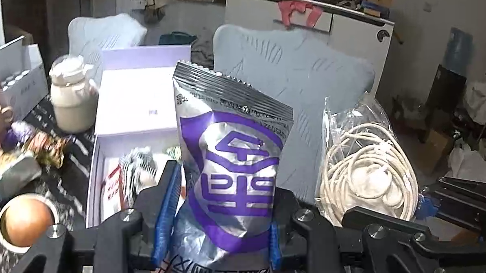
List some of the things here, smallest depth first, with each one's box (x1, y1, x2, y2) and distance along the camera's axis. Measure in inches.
- coiled white cable: [319, 123, 418, 226], 5.0 in
- brown round fruit: [4, 196, 53, 247], 8.4 in
- white lidded jar: [49, 55, 98, 133], 17.7 in
- white purple cardboard box: [86, 45, 191, 227], 18.7 in
- light blue chair: [214, 25, 375, 204], 24.5 in
- light blue chair: [68, 13, 147, 86], 30.0 in

